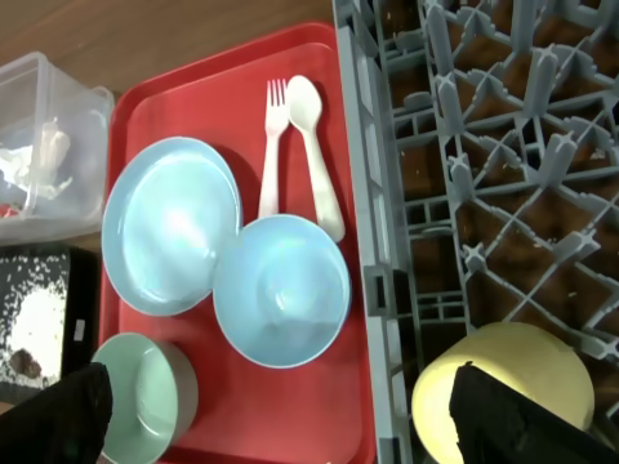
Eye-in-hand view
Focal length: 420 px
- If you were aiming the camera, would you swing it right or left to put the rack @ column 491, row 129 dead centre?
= right
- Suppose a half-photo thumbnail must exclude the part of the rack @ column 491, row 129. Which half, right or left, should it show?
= left
